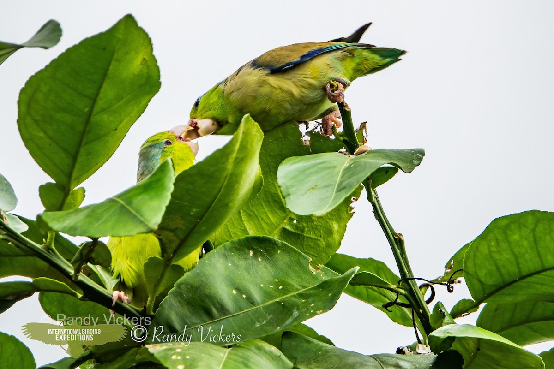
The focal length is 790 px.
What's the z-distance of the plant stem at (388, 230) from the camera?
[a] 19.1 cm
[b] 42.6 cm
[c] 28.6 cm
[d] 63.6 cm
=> b
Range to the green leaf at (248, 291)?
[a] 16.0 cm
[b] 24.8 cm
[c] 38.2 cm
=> c
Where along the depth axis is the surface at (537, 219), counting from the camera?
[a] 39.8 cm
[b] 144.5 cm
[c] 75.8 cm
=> a
